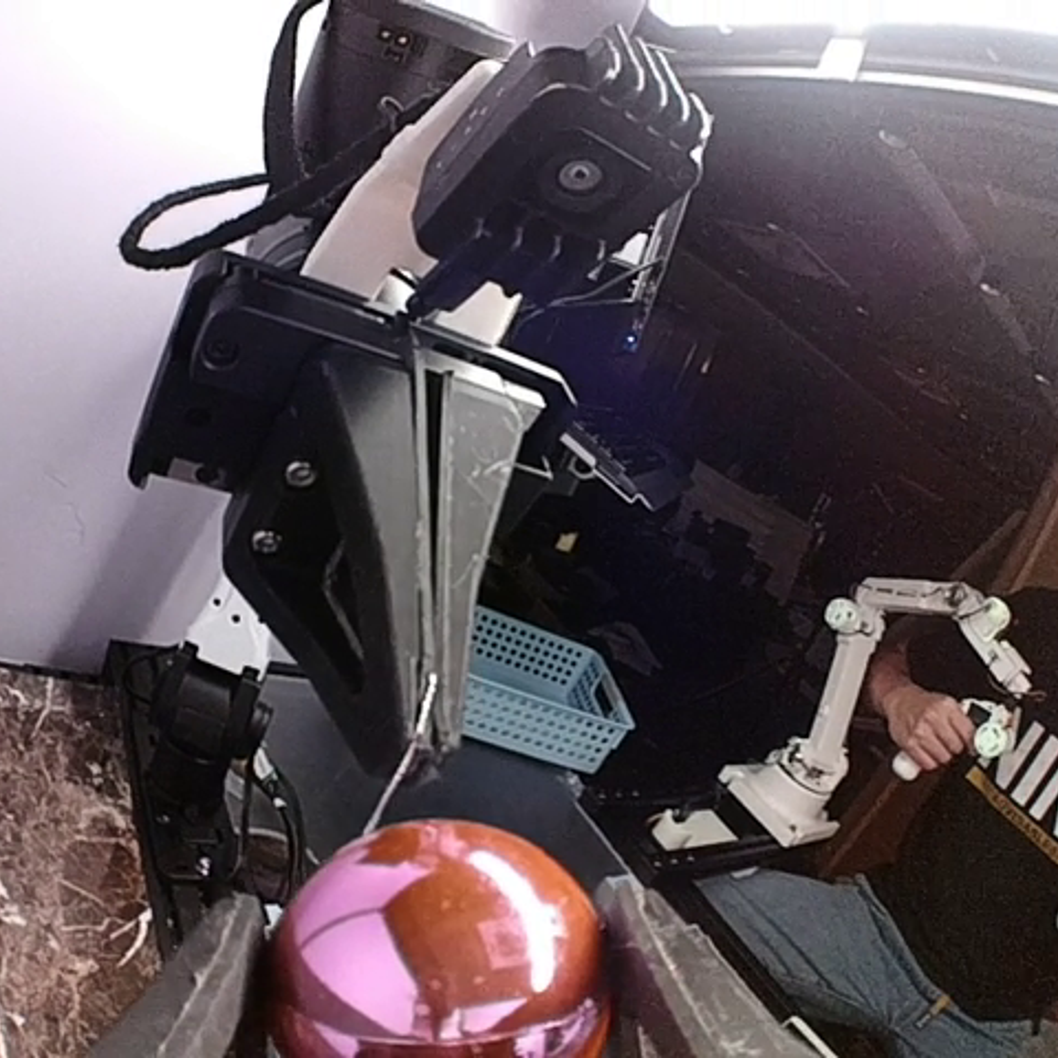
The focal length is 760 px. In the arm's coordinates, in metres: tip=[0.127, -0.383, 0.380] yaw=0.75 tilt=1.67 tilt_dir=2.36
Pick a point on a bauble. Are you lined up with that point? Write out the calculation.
Bauble: at (435, 937)
Spot straight below the gripper: (438, 933)
Offset right in the image: about -0.006 m
Offset up in the image: about -0.012 m
Image right, in the arm's axes = (cos(yaw), sin(yaw)) = (cos(0.75), sin(0.75)) = (0.732, 0.682)
Image up, in the arm's axes = (-sin(yaw), cos(yaw)) = (-0.682, 0.732)
Move = offset right * image right + offset up * image up = -0.006 * (0.732, 0.682) + (-0.012) * (-0.682, 0.732) = (0.004, -0.013) m
Target = tip + move = (0.127, -0.383) + (0.004, -0.013) = (0.131, -0.396) m
Distance to move = sqrt(0.004^2 + (-0.013)^2) = 0.014 m
Lined up (within 0.02 m)? 0.014 < 0.02, so yes
